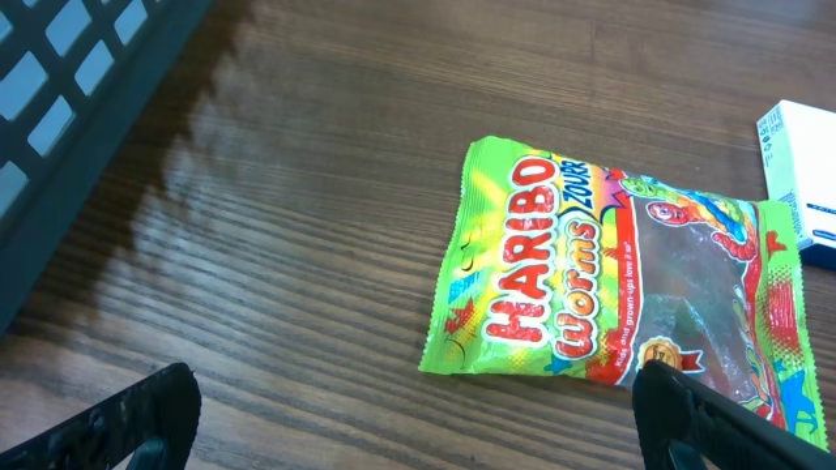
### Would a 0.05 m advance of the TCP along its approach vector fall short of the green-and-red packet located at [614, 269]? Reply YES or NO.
YES

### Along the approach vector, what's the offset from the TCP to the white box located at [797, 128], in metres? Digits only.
0.190

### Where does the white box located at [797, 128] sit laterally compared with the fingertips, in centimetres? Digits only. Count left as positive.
-23.2

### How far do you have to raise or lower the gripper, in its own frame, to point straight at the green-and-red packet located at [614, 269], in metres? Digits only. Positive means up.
-0.022

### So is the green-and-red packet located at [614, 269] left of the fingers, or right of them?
right

